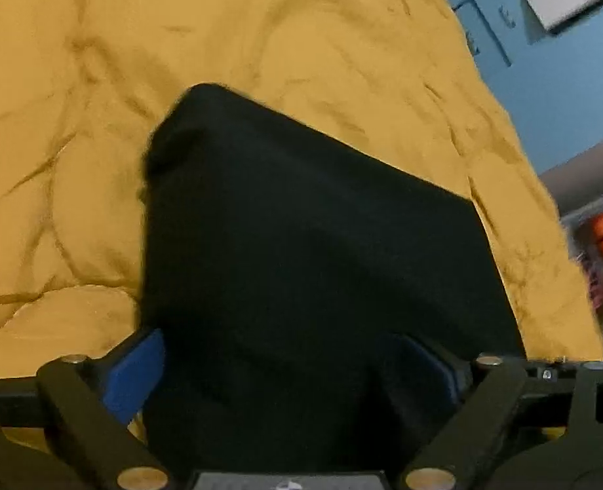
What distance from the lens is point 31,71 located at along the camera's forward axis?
144 millimetres

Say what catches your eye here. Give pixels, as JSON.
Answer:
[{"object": "black pants", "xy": [312, 244]}]

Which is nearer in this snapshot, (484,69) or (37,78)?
(37,78)

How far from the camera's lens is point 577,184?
1460 mm

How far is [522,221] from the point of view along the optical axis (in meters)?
0.433

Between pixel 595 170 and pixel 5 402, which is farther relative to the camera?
pixel 595 170

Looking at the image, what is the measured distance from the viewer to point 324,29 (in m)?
0.303

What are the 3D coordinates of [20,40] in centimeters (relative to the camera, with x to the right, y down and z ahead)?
(-10.1, -7.3, 14.4)

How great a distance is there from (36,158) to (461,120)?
1.269 ft

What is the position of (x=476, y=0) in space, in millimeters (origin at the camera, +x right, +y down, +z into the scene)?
(656, -889, 1555)

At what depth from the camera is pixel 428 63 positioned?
0.440 meters

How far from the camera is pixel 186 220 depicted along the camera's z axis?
153 mm

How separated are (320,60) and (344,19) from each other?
0.073 m

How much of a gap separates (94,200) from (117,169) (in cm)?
1.6

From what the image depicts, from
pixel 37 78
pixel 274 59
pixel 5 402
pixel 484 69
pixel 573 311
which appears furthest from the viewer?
pixel 484 69

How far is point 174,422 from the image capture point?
125mm

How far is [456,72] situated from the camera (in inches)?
20.15

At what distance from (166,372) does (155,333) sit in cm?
1.2
